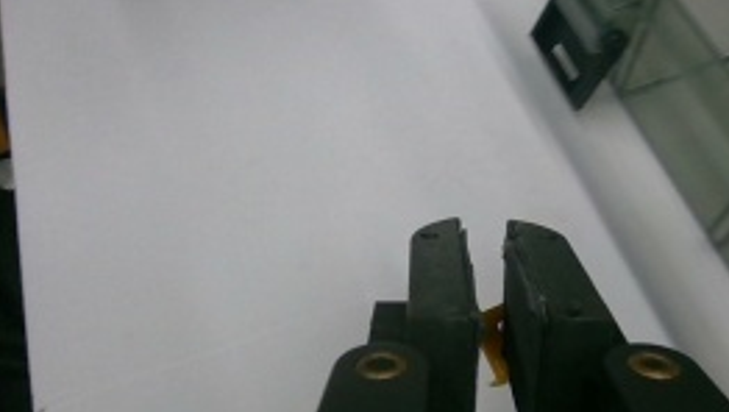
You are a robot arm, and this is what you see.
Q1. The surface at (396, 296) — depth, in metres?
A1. Roughly 0.144 meters.

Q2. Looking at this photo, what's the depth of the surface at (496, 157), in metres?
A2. Roughly 0.158 meters.

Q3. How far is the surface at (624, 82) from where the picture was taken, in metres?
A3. Roughly 0.151 meters.

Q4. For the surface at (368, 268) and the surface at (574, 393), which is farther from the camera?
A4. The surface at (368, 268).

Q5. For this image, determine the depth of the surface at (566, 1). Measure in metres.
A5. Roughly 0.148 meters.

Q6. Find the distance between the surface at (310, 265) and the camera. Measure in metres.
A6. Roughly 0.151 meters.

